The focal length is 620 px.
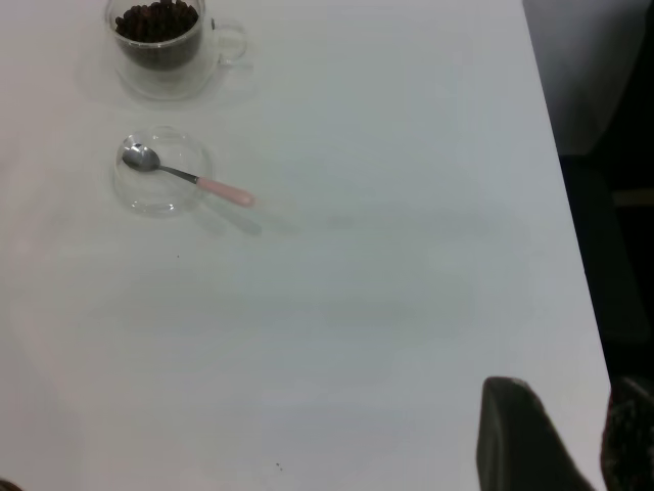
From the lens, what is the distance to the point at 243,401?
456mm

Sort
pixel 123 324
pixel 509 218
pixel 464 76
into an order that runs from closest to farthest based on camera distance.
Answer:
1. pixel 123 324
2. pixel 509 218
3. pixel 464 76

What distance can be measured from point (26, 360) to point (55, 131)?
0.705ft

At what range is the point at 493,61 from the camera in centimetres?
62.6

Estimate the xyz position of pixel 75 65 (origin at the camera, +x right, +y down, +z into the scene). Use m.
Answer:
(-0.237, -0.178, 0.602)

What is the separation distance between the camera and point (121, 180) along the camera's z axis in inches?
21.36

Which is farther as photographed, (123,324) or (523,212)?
(523,212)

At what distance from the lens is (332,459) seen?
439 millimetres

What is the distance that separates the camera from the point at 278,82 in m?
0.603

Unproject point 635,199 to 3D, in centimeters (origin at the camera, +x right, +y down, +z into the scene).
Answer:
(45.1, -7.4, 90.3)

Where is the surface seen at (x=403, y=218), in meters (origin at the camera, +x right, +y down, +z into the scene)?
(0.070, -0.028, 0.535)

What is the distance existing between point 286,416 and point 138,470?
0.351 feet

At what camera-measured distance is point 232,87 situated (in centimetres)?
59.8

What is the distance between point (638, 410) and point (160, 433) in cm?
38.3

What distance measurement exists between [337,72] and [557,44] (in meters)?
0.459

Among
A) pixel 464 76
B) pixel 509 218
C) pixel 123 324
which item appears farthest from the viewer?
pixel 464 76

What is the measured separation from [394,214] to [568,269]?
15.0 centimetres

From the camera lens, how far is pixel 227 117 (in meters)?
0.581

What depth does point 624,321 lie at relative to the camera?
2.391ft

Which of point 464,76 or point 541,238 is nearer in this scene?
point 541,238

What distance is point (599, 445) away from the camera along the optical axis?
0.451 meters

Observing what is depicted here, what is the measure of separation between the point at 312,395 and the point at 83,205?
0.830ft
